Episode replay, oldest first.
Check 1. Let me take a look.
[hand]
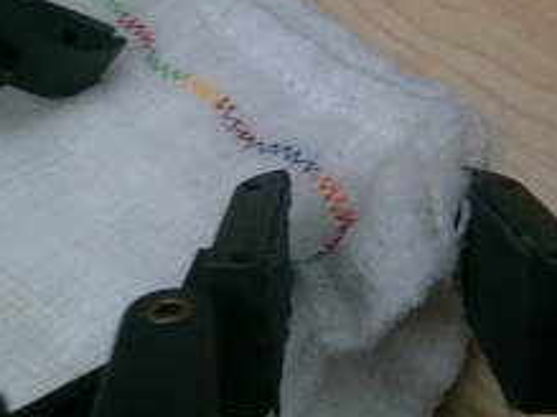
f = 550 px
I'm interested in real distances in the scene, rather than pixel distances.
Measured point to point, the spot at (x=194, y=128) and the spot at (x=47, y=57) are 3.2 cm apart.
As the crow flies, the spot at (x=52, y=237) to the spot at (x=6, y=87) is 3.6 cm.
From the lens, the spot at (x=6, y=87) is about 11.5 cm away.
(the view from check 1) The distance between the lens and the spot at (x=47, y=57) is 10.9 cm.
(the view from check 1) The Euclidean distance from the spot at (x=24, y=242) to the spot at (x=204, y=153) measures 3.5 cm.
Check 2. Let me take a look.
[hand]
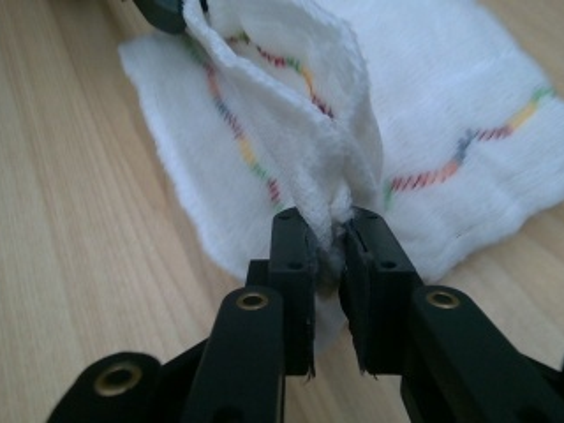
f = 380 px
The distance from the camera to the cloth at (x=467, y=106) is 12.4 cm.
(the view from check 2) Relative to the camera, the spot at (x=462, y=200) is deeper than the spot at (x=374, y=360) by 4.3 cm.
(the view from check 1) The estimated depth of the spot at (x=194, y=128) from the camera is 10.5 cm.
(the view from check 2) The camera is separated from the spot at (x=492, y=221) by 11.3 cm.
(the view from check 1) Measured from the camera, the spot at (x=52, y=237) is 10.2 cm away.
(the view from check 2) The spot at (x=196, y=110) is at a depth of 14.6 cm.
